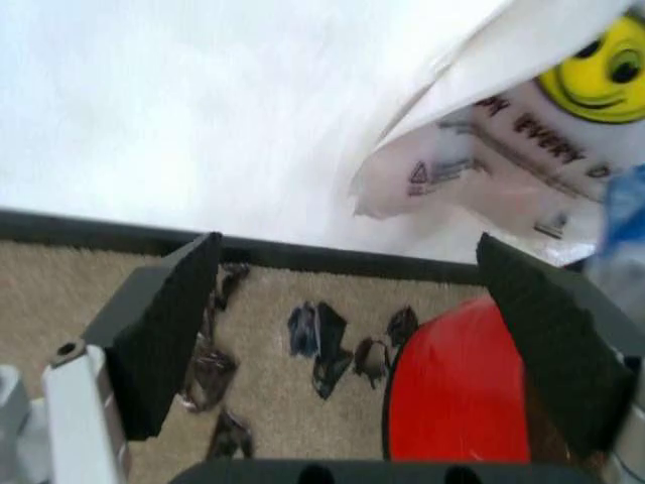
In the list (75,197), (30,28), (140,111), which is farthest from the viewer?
(75,197)

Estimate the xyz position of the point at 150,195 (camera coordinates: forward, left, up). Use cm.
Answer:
(37.1, 19.3, 4.2)

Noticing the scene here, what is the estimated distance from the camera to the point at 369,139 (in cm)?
33.3

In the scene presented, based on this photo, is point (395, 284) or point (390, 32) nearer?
point (390, 32)

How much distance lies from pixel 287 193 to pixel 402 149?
0.486 ft

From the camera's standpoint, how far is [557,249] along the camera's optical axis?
388 mm

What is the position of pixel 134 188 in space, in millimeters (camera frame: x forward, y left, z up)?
(359, 205, 47)

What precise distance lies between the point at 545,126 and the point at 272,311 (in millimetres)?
372

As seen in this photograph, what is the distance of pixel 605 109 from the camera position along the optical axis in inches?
10.75

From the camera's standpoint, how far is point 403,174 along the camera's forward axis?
312 mm

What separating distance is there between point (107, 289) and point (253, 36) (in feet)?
1.10

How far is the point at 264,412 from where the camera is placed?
438 millimetres

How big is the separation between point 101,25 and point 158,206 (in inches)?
7.00

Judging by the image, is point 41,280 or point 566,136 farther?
point 41,280

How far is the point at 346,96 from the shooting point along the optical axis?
0.960 ft

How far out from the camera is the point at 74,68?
0.833 feet

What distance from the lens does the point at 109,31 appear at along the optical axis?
9.30 inches

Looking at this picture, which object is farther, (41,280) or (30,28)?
(41,280)

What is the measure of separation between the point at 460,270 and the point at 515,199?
0.769ft

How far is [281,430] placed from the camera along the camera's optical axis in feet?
1.43

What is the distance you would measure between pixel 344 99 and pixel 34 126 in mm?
278

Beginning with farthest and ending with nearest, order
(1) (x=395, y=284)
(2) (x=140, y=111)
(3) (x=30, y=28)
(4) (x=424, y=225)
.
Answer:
(1) (x=395, y=284)
(4) (x=424, y=225)
(2) (x=140, y=111)
(3) (x=30, y=28)

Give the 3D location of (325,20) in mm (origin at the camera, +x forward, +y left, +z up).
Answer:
(242, -4, 125)
